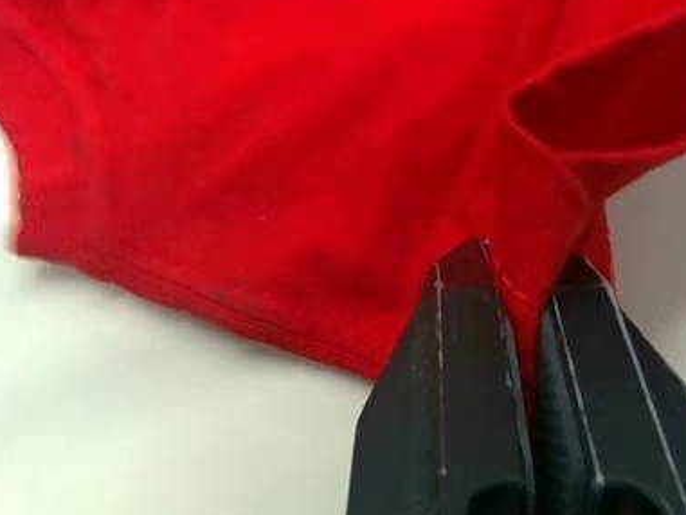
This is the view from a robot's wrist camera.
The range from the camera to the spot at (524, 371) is 70 mm.
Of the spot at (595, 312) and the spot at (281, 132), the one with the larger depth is the spot at (281, 132).
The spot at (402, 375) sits 67 mm from the camera.
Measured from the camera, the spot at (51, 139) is 168 mm away.
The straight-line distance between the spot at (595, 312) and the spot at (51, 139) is 140 mm.
